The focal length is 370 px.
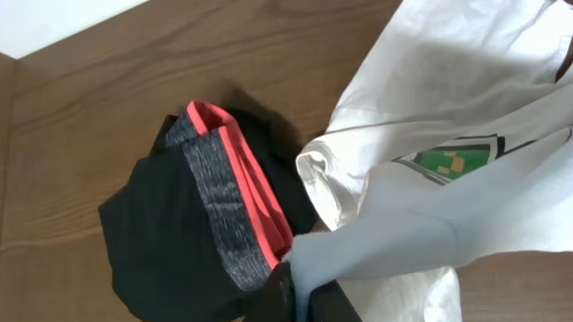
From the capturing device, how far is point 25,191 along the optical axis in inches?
24.17

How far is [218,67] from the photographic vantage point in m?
0.503

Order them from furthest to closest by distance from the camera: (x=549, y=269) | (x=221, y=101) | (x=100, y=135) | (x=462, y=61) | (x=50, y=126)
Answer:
(x=50, y=126) > (x=100, y=135) > (x=221, y=101) > (x=462, y=61) > (x=549, y=269)

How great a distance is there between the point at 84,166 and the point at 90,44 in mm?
210

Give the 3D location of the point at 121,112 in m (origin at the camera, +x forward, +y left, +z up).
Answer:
(0.561, 0.247, 0.073)

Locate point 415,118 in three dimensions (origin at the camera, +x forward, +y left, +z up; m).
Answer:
(0.385, -0.138, 0.045)

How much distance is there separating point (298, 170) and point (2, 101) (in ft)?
1.940

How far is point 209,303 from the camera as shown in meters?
0.337

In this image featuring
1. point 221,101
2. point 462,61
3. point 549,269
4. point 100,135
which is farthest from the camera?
point 100,135

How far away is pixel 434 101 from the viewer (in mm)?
380

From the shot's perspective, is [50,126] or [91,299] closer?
[91,299]

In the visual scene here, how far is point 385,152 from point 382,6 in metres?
0.177

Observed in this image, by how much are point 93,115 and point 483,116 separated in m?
0.549

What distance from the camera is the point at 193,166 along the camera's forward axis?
0.353m

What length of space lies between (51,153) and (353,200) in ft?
1.651

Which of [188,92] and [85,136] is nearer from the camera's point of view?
[188,92]

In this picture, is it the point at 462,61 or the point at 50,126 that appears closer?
the point at 462,61

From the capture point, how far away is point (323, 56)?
442 mm

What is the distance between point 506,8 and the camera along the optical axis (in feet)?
1.197

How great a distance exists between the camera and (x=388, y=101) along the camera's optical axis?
398mm

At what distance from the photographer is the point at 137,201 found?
36.4 centimetres

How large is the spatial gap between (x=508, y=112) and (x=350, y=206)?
18.2 centimetres

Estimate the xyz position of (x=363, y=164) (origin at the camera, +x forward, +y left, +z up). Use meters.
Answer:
(0.395, -0.083, -0.004)
